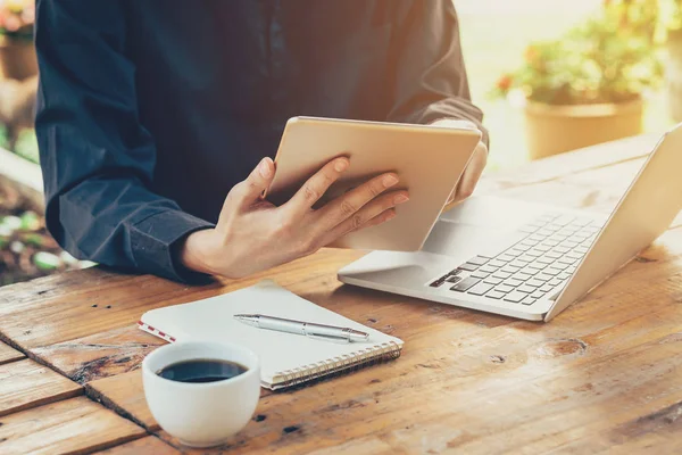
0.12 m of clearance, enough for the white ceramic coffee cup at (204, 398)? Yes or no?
yes
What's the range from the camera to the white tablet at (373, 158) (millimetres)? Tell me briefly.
The white tablet at (373, 158) sits 1494 mm from the camera.
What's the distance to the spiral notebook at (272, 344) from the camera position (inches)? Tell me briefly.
The spiral notebook at (272, 344) appears at a camera distance of 54.8 in.
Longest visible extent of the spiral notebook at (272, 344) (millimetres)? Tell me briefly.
The true length of the spiral notebook at (272, 344), not its pixel size, is 246 mm.
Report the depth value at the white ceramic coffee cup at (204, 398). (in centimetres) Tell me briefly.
The white ceramic coffee cup at (204, 398) lies at roughly 118.3 cm from the camera.
